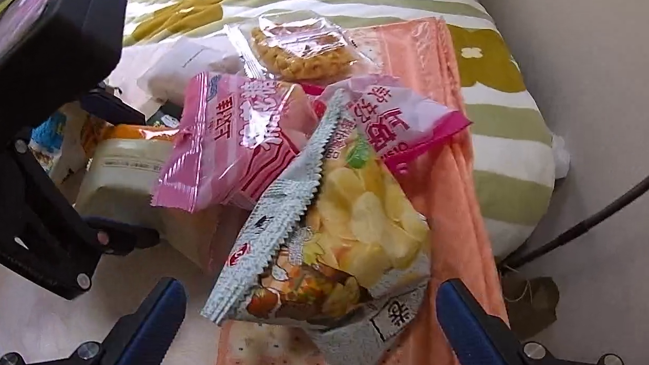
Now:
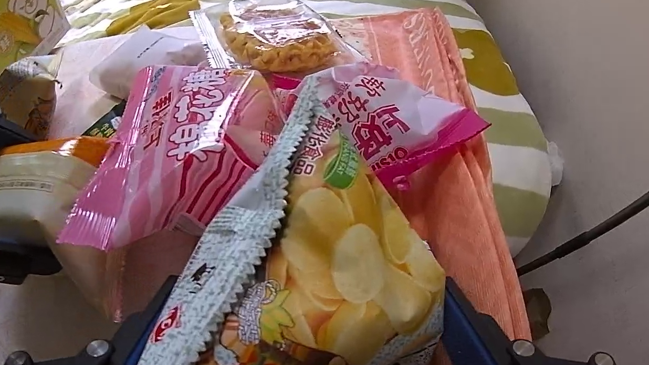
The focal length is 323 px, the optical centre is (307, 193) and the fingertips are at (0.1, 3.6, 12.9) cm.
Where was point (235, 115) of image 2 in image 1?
[284, 116]
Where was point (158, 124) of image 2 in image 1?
[225, 121]
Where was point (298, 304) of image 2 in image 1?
[327, 241]
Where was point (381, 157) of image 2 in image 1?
[388, 149]
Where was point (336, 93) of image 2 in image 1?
[352, 99]
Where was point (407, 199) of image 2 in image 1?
[408, 181]
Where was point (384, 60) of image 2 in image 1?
[393, 67]
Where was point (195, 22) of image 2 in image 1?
[229, 35]
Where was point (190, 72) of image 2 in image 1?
[244, 82]
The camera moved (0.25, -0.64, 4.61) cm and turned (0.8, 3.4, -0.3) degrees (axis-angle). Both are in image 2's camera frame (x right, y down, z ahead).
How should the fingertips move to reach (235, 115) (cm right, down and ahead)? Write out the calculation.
Same point in image 1: (284, 116)
Lens distortion: too large to triangulate
Depth by eye ≈ 11.7 cm
Right of the camera = (x − centre x) × depth / focal length = (235 − 307) × 11.7 / 323 = -2.6 cm
Down from the camera = (y − centre y) × depth / focal length = (115 − 193) × 11.7 / 323 = -2.8 cm
Offset = (right, down, depth) − fingertips = (-2.6, -2.8, 11.7) − (0.1, 3.6, 12.9) = (-2.7, -6.4, -1.2) cm
Between the fingers? no
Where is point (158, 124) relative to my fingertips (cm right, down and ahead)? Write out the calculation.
Same point in image 1: (225, 121)
Lens distortion: too large to triangulate
Depth by eye ≈ 11.6 cm
Right of the camera ≈ -5.9 cm
Down from the camera ≈ -2.7 cm
Offset = (right, down, depth) − fingertips = (-5.9, -2.7, 11.6) − (0.1, 3.6, 12.9) = (-6.0, -6.3, -1.3) cm
Between the fingers? no
